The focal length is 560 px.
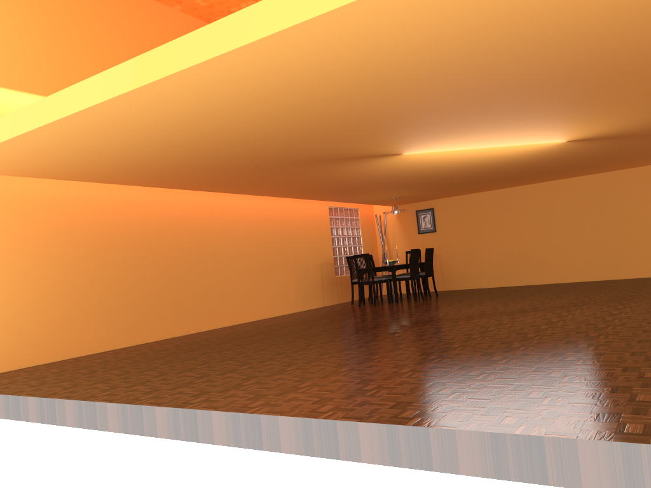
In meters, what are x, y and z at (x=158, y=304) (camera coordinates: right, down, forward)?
(-1.96, 0.71, 6.61)

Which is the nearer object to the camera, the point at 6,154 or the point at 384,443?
the point at 384,443

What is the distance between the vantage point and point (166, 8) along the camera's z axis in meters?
7.21

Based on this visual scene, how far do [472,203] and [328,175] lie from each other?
14.6 ft

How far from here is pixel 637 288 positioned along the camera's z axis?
7.08 meters

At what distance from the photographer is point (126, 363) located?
4.86m

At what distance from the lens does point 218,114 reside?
3679 millimetres

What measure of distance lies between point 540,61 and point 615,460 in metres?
2.32

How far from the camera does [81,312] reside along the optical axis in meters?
5.78

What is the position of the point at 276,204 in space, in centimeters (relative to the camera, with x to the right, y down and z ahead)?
(-76, -61, 867)

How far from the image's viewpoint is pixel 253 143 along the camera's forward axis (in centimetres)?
459

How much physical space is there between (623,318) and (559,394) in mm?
2511

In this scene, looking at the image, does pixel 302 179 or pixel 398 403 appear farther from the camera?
pixel 302 179

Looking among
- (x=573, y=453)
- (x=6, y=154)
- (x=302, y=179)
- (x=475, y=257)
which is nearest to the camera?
(x=573, y=453)

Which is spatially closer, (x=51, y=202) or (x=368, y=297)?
(x=51, y=202)

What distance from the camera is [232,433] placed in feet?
8.90

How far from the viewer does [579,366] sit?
2952mm

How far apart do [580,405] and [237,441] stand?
60.4 inches

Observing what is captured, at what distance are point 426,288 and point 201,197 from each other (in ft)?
13.9

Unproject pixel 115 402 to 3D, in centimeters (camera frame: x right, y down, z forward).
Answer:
(-120, 91, 322)

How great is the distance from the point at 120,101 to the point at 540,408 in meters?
2.70

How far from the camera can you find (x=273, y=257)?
8485 millimetres

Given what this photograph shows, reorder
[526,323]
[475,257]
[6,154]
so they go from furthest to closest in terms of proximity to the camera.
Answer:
[475,257] > [526,323] > [6,154]
